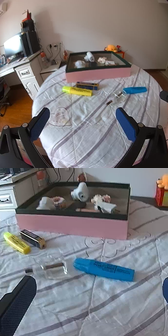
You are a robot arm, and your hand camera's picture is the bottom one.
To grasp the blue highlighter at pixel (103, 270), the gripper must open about 0.024 m.
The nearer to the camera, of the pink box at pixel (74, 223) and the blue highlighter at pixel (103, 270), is the blue highlighter.
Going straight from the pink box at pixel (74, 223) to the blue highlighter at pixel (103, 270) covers 0.131 m.
